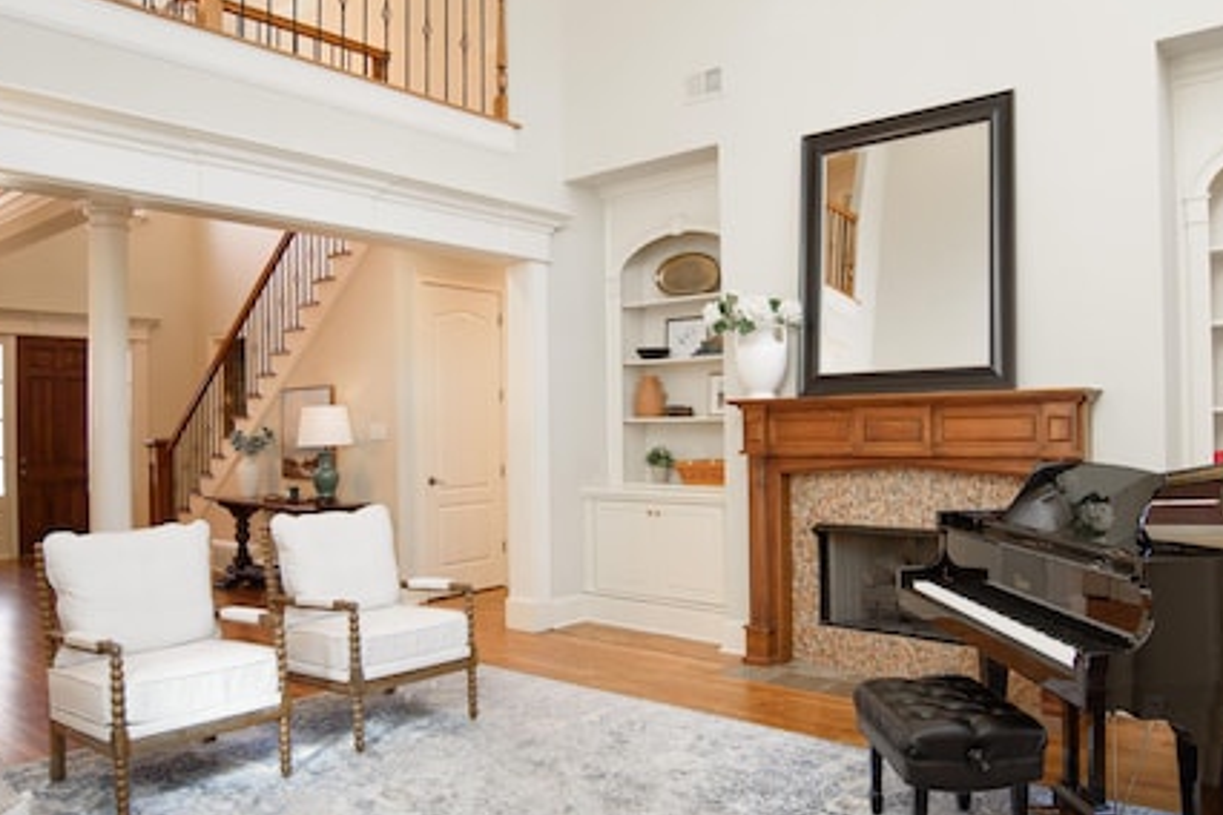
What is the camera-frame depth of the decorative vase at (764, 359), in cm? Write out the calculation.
Opposite edges: (761, 329), (761, 398)
Actual size across the view ≈ 37.7 cm
Size in pixels = 398 - 329 = 69 px
Focal length ≈ 980 px
Depth = focal length · actual size / size in pixels = 980 · 37.7 / 69 = 535.4 cm
